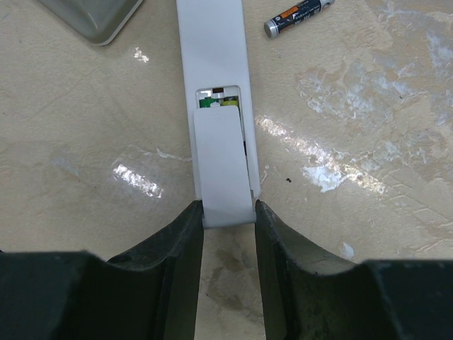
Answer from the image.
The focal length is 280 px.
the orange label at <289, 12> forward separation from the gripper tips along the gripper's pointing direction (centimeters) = 8.9
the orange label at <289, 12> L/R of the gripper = right
